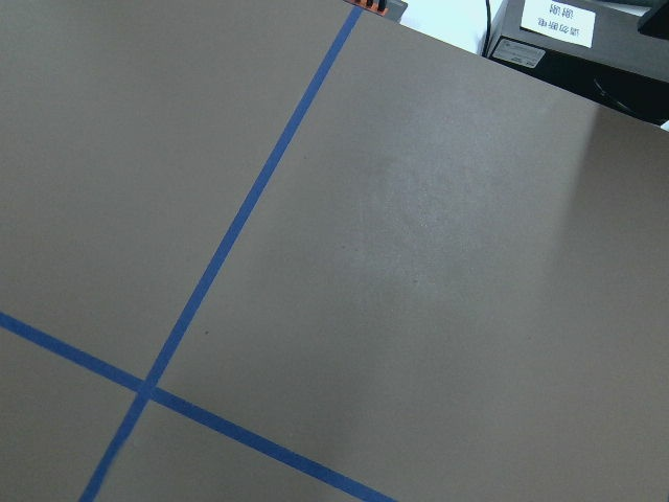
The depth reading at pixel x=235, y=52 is 45.5 cm.
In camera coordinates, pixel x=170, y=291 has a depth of 38.9 cm.
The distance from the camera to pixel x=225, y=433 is 36.1 cm.
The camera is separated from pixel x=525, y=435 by 37.2 cm.
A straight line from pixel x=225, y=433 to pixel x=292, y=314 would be 10.2 cm long.
